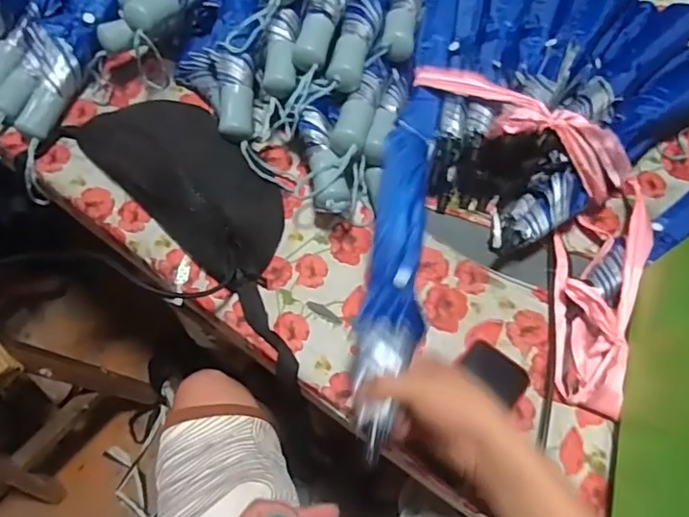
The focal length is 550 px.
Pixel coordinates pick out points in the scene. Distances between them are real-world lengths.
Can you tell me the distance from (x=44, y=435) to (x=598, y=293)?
0.960 meters

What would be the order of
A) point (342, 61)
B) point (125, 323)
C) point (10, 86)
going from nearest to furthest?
point (342, 61) → point (10, 86) → point (125, 323)

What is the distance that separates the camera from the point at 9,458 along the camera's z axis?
3.285ft

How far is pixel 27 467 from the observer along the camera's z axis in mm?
1001

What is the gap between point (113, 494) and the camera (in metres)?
1.146

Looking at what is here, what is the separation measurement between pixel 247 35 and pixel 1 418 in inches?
44.52

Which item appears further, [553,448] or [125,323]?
[125,323]

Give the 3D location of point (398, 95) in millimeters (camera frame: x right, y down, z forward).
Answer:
(63, -192, 651)

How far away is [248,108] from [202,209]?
14.4cm

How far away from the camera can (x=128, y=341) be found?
1242 mm

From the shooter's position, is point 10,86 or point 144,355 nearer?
point 10,86

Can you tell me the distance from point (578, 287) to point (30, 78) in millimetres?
687

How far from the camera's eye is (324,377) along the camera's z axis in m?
0.575

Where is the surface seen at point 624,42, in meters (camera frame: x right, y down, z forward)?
(0.340, -0.262, 0.672)

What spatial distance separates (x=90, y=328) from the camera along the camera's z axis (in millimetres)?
1263

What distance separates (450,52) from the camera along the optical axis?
660 mm

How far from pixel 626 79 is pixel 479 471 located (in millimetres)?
452

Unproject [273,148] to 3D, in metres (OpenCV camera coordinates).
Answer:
(-0.089, -0.137, 0.684)

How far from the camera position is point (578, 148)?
574 millimetres

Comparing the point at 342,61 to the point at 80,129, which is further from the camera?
the point at 80,129

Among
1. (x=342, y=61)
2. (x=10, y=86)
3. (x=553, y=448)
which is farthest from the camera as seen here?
(x=10, y=86)

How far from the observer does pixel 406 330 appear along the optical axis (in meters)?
0.463

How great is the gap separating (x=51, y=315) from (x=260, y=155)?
2.845 ft
